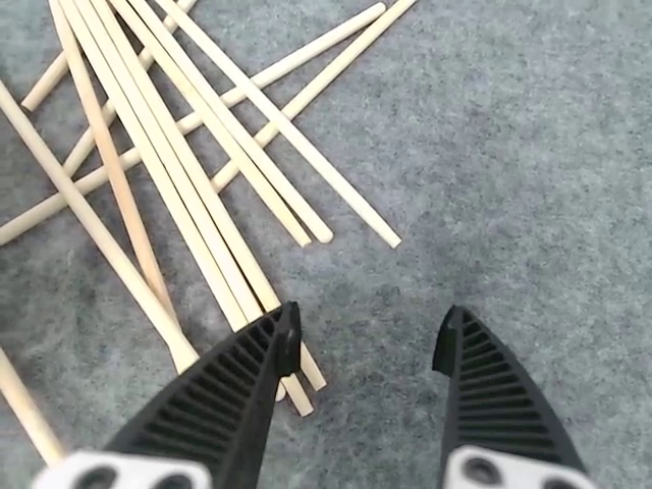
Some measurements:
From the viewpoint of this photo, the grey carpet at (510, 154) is 0.188 m away.
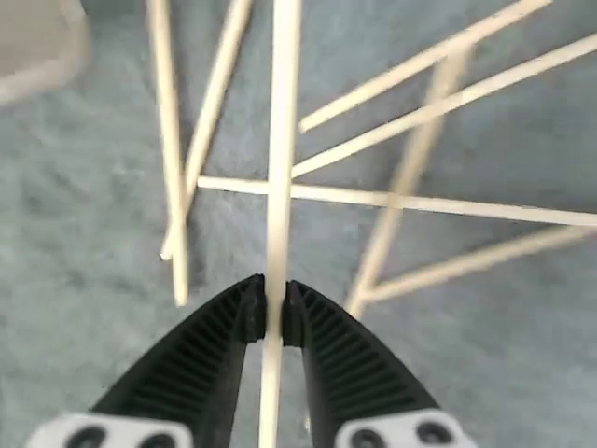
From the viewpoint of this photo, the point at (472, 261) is 0.197 m away.
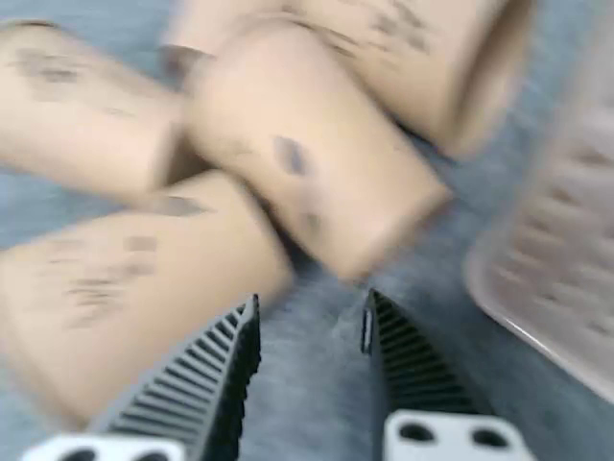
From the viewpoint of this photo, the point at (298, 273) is 0.174 m away.
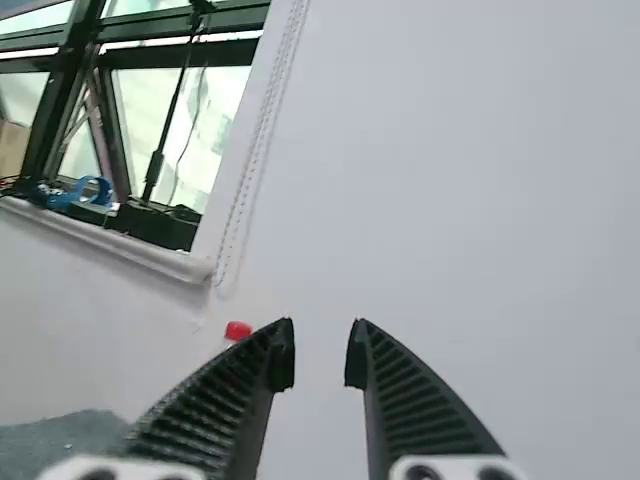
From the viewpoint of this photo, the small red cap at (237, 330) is 0.602 m away.
